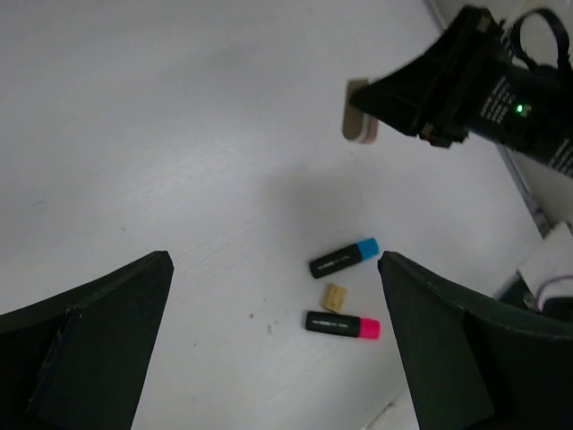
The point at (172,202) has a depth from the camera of 0.40 m.
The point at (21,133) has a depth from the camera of 0.35 m.
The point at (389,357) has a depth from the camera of 0.48 m.
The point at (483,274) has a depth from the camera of 0.59 m.
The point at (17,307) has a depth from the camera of 0.32 m.
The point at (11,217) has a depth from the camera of 0.33 m.
